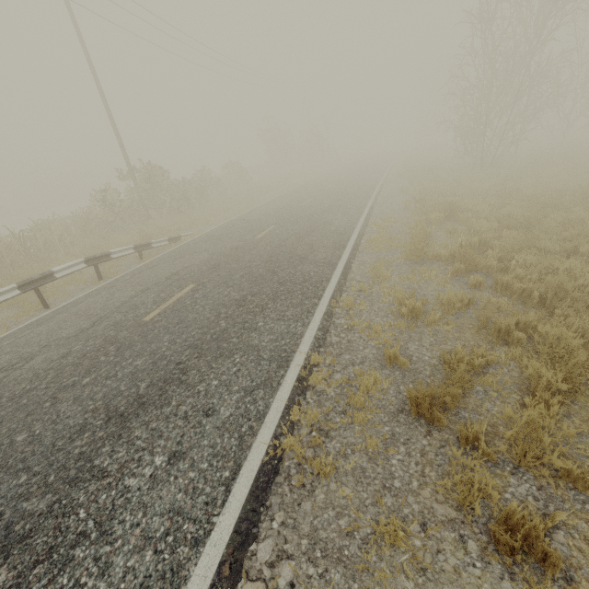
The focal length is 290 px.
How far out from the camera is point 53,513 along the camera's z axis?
289 cm

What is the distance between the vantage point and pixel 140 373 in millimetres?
4684

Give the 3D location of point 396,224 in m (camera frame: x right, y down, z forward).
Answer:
(3.91, -2.71, 11.32)

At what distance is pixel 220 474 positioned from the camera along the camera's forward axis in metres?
3.10

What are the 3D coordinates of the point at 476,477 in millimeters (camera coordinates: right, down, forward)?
(1513, 1520, 2451)

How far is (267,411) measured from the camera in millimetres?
3775

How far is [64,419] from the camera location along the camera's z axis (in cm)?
399

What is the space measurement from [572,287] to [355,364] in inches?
168

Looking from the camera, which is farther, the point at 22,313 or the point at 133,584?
the point at 22,313

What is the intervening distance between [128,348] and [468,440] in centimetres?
541

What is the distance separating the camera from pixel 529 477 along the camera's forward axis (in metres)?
2.84

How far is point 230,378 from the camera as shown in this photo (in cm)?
436

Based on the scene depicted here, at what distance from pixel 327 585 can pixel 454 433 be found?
2.00 m

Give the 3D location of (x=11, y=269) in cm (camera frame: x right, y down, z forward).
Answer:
(-1155, -103, 1202)

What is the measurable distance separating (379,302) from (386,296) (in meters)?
0.25

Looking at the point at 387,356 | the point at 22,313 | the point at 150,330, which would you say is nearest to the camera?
the point at 387,356

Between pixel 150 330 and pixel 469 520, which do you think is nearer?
pixel 469 520

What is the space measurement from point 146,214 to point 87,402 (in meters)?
16.9

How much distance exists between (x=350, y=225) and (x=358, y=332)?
691 cm

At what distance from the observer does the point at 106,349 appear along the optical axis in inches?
214

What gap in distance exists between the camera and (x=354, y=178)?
24172 millimetres

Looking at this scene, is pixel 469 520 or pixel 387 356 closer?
pixel 469 520

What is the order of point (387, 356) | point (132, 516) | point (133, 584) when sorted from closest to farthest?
1. point (133, 584)
2. point (132, 516)
3. point (387, 356)
